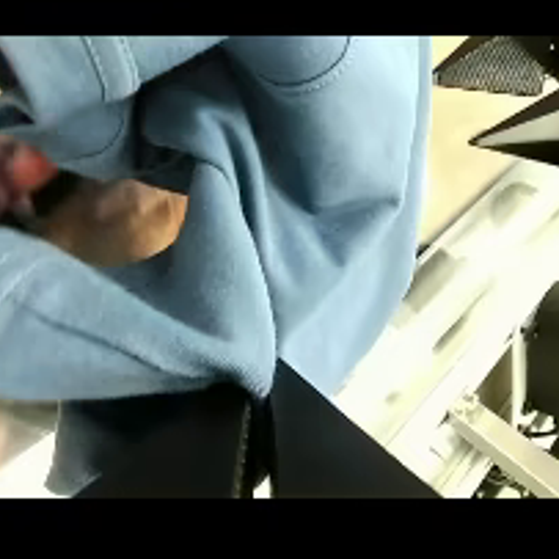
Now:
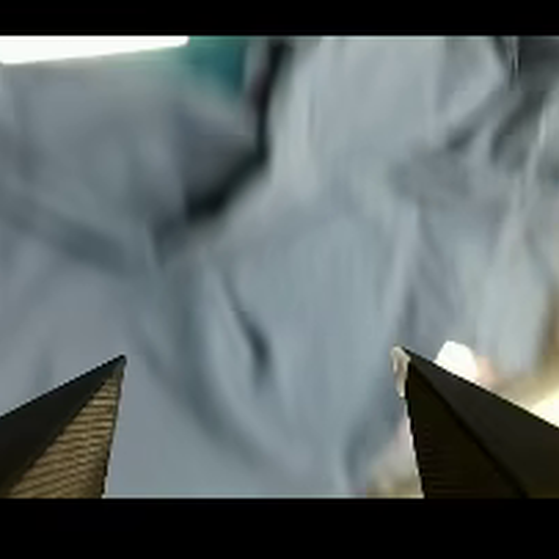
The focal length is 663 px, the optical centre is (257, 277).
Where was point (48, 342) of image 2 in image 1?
out of view
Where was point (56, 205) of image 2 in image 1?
out of view
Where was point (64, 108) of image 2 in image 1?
out of view
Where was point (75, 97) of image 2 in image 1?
out of view
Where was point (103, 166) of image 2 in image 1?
out of view
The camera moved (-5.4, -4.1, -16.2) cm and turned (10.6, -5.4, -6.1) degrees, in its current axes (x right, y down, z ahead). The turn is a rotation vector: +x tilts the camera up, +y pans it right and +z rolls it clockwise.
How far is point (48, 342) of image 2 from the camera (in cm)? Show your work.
Same point in image 1: out of view, so can't triangulate
Depth by eye ≈ 35.1 cm
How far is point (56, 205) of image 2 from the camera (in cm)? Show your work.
Same point in image 1: out of view, so can't triangulate
Depth by eye ≈ 33.7 cm
